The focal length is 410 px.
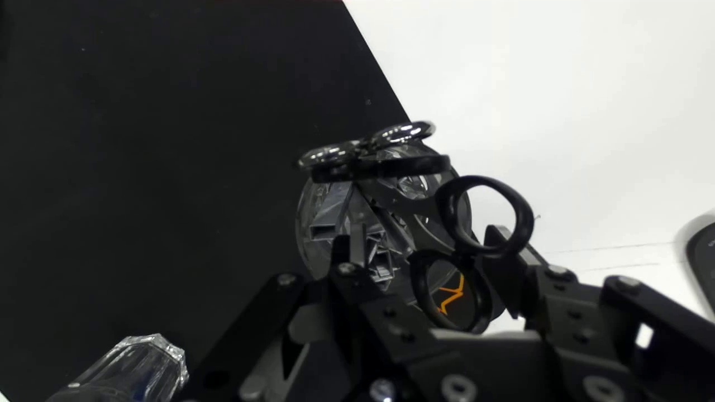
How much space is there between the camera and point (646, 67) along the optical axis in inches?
12.45

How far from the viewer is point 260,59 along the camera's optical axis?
0.951ft

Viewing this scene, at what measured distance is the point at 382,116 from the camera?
1.000 feet

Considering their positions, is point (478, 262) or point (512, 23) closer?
point (478, 262)

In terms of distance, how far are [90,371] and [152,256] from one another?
3.31 inches

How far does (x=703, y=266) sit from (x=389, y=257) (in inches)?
12.58

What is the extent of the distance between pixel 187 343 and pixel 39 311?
0.11 m

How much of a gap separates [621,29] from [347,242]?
29.7 centimetres

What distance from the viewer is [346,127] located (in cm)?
30.4

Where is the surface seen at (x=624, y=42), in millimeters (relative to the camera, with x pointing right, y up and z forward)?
(204, 123, 311)

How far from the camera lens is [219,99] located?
0.29m

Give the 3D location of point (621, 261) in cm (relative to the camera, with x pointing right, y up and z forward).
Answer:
(22.4, -5.0, 34.6)

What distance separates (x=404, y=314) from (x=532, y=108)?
270 mm

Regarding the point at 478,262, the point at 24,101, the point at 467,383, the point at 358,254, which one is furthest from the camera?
the point at 24,101

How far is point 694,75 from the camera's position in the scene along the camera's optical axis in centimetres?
32.1

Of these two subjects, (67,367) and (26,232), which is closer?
(26,232)

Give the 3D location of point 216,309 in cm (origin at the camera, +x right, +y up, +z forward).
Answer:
(-11.1, -8.4, 31.9)

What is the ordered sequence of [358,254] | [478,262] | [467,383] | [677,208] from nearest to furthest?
1. [467,383]
2. [358,254]
3. [478,262]
4. [677,208]

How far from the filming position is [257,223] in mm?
310

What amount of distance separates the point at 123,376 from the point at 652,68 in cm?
44.5

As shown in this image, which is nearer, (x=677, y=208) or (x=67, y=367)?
(x=67, y=367)

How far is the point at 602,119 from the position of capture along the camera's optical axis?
12.65 inches

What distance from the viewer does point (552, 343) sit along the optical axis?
0.304 ft
